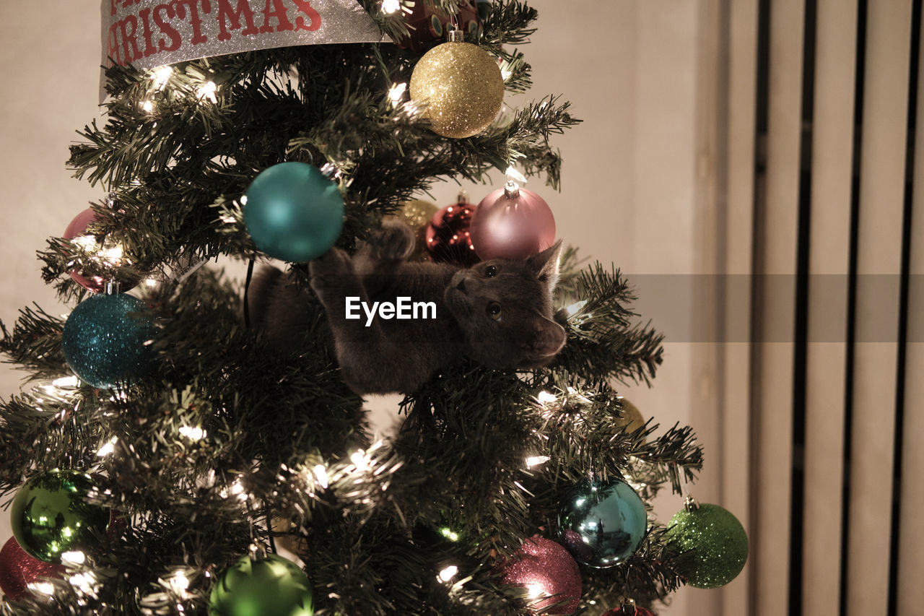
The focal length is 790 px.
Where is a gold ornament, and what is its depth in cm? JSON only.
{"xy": [458, 89], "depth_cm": 50.0}
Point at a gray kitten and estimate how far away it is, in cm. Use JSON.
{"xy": [416, 310], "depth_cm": 53.1}
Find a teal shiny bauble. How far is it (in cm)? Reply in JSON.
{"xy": [293, 211], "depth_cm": 44.1}
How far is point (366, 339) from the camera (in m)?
0.50
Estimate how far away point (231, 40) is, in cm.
50.7
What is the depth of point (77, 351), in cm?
49.2
